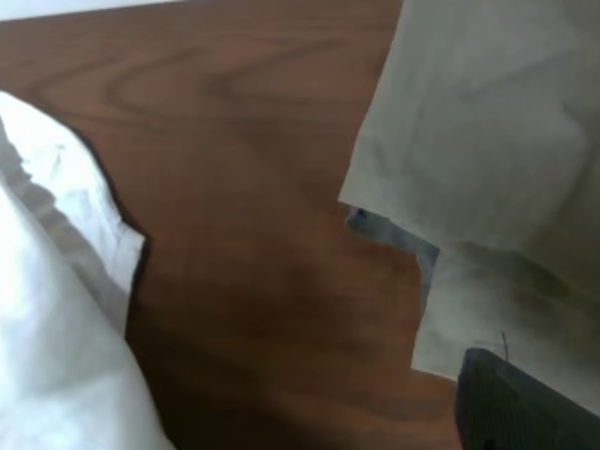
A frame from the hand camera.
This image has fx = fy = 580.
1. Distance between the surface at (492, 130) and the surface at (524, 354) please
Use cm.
10.5 cm
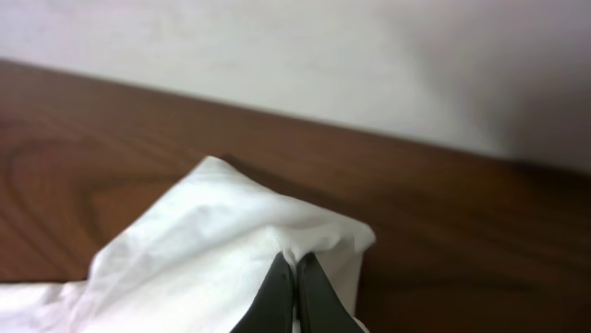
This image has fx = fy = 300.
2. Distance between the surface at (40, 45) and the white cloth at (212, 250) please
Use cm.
28.1 cm
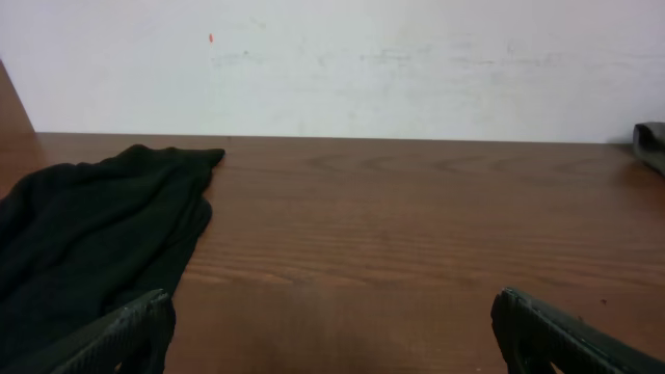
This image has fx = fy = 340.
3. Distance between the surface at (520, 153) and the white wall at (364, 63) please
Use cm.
30.8 cm
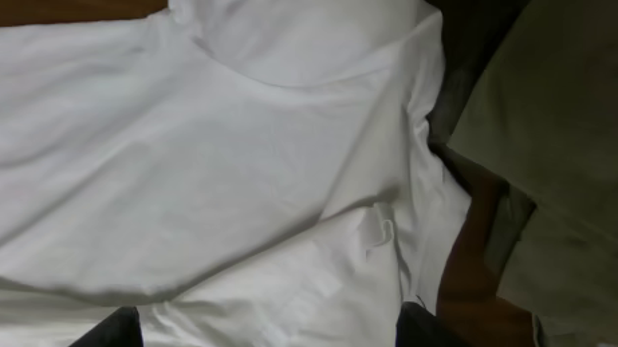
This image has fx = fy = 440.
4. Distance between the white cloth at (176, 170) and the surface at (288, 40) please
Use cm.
12.6 cm
